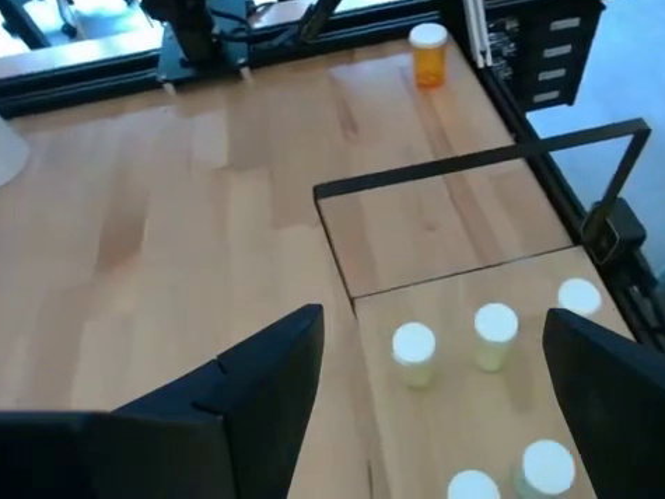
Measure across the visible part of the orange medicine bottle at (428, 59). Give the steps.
Physical size ~ 7.6 cm
Edge pixels: (428, 23), (428, 87)
Size in the image = 87 - 23 = 64 px
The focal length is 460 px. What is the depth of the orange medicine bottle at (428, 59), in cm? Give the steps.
Depth = focal length * physical size / size in the image = 460 * 7.6 / 64 = 54.6 cm
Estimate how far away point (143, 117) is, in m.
0.607
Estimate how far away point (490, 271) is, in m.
0.376
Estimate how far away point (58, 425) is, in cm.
3.5
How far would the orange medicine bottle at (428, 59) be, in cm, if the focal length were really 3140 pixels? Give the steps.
Depth = focal length * physical size / size in the image = 3140 * 7.6 / 64 = 372.9 cm
